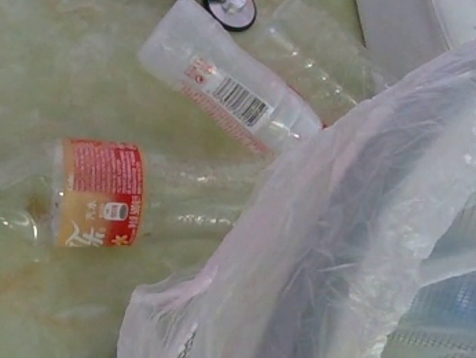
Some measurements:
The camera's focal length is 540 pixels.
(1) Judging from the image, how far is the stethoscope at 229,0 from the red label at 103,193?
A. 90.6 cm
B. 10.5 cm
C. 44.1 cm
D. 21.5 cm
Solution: D.
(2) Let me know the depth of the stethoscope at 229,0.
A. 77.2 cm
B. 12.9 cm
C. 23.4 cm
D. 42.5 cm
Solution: D.
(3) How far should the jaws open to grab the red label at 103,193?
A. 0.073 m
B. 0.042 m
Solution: B.
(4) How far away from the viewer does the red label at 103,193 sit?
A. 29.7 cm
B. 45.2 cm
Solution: A.
